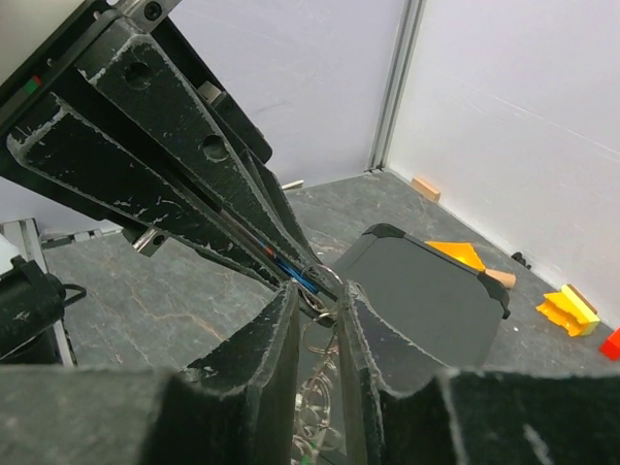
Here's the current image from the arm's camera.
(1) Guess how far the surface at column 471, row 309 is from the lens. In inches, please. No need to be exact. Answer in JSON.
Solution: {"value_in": 21}
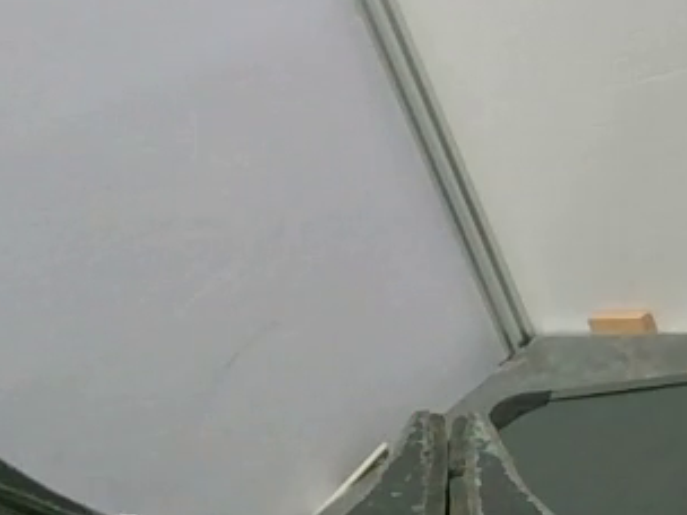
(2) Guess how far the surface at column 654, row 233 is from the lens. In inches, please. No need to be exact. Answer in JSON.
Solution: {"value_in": 36}
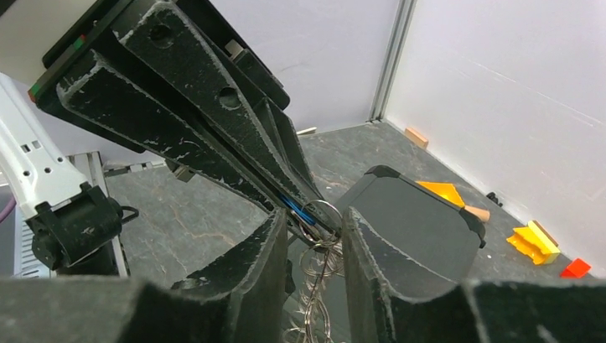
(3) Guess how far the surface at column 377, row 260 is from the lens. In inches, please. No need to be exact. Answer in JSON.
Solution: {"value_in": 3}
